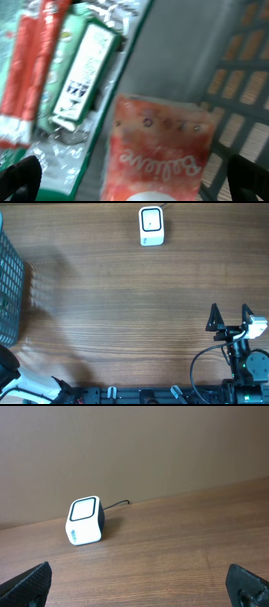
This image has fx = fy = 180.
1. Find the distance between the scanner near 86,520 and the camera. (in cm)
I'd estimate 47.0 cm.
2. Tell me the distance from the camera to the point at 71,423. (in cm)
Roughly 54.9 cm from the viewpoint.
3. From where this photo was taken, how far away is the point at 91,430 in cm?
That's 55.4 cm.
4. From this vantage point, how far off is the point at 55,428 in cm?
It's about 56.1 cm away.
